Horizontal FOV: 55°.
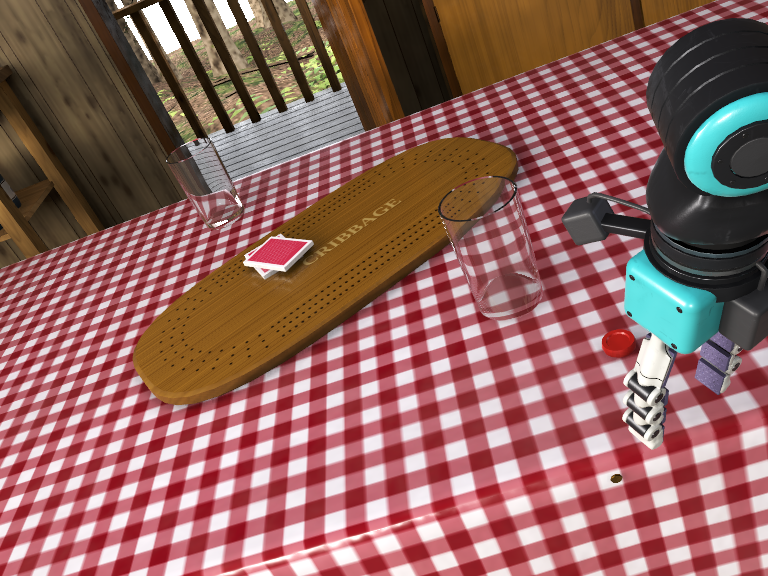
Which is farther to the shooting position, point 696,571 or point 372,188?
point 372,188

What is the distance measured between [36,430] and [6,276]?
0.60 m

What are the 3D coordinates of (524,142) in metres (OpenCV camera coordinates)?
(0.209, -0.217, 1.098)

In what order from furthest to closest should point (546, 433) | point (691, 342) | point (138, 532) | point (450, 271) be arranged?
1. point (450, 271)
2. point (138, 532)
3. point (546, 433)
4. point (691, 342)

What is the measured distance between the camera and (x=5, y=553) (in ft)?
2.54

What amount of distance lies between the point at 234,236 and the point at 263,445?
51.4cm

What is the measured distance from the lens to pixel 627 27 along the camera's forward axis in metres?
2.34

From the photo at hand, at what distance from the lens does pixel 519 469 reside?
62.3 centimetres

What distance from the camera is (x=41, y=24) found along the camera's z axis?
281.1 cm

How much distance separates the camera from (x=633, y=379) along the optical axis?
0.49 metres

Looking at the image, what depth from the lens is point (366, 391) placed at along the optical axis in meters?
0.77

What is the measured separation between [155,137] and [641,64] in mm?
2367

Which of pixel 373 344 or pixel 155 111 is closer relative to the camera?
pixel 373 344

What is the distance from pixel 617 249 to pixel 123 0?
1730.7 cm

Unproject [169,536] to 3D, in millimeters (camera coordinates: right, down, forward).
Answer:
(-206, 239, 708)

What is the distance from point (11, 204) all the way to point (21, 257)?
2.584ft

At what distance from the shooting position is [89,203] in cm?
323.1

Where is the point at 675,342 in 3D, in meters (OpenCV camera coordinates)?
(0.170, 0.032, 0.430)

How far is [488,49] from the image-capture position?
235.6 centimetres

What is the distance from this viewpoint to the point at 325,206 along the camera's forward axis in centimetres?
112.4

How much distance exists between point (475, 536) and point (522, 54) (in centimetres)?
201.7

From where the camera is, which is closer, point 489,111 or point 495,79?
point 489,111

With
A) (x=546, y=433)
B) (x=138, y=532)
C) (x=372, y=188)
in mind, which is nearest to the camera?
(x=546, y=433)
